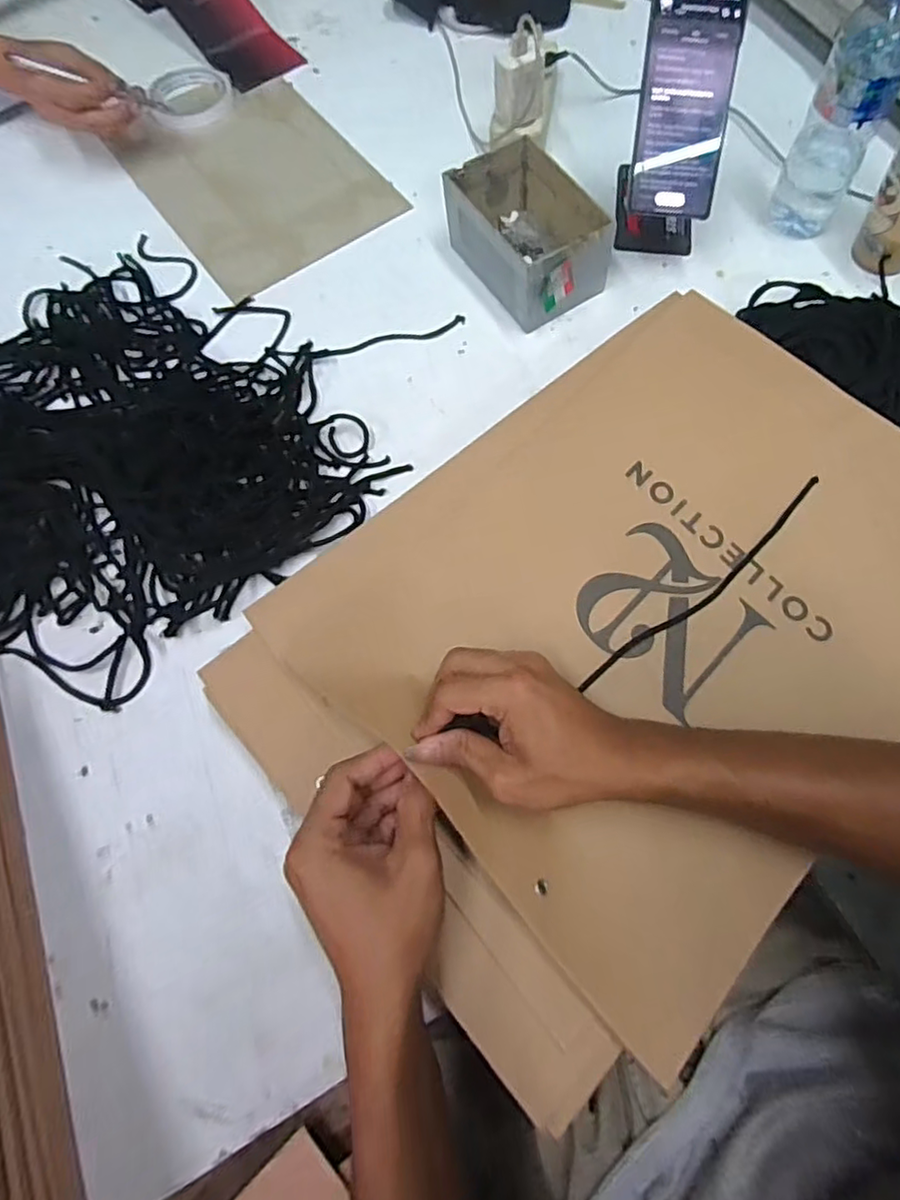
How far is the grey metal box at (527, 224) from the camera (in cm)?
59.2
